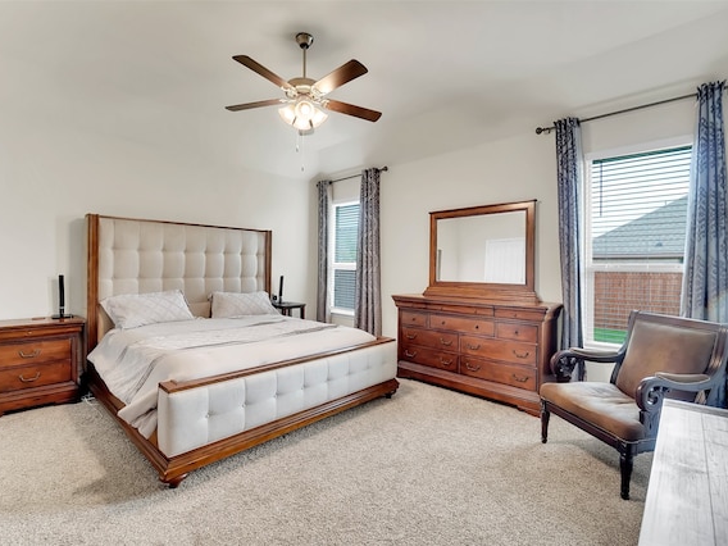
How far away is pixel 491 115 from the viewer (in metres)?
3.77

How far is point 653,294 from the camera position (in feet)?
10.5

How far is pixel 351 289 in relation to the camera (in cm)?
559

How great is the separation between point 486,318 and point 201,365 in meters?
2.50

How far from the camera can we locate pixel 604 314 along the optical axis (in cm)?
346

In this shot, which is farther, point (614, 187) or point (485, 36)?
point (614, 187)

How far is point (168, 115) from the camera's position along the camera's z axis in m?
3.87

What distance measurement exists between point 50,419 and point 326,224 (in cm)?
382

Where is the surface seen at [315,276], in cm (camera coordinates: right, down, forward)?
(-75, 5, 590)

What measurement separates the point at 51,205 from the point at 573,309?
4.88m

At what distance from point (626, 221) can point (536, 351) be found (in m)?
1.35

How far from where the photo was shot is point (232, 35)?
2647mm

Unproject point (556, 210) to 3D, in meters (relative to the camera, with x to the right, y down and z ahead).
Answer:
(1.79, -0.58, 3.63)

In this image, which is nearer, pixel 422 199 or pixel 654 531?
pixel 654 531

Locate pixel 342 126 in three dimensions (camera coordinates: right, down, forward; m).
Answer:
(-0.25, -1.71, 4.44)

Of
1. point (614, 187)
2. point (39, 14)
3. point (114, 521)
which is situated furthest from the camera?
point (614, 187)

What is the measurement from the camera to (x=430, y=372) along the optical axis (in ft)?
13.1

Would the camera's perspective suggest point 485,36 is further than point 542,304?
No

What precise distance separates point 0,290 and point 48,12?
234cm

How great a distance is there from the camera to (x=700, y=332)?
2478mm

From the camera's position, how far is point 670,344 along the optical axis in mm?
2580

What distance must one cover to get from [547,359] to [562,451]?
0.94 metres

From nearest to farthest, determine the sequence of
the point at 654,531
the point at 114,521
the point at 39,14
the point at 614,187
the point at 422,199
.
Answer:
the point at 654,531 → the point at 114,521 → the point at 39,14 → the point at 614,187 → the point at 422,199
